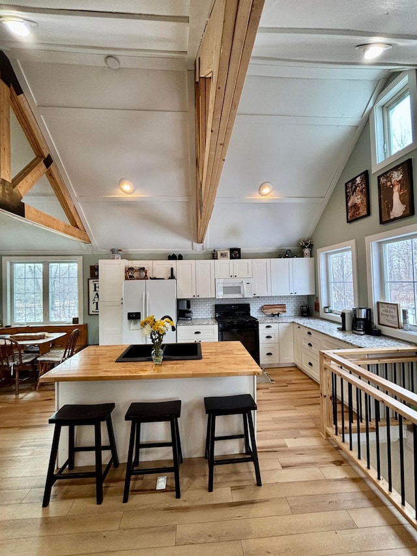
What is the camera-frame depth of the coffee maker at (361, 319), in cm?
314.8
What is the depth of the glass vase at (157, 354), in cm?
219.9
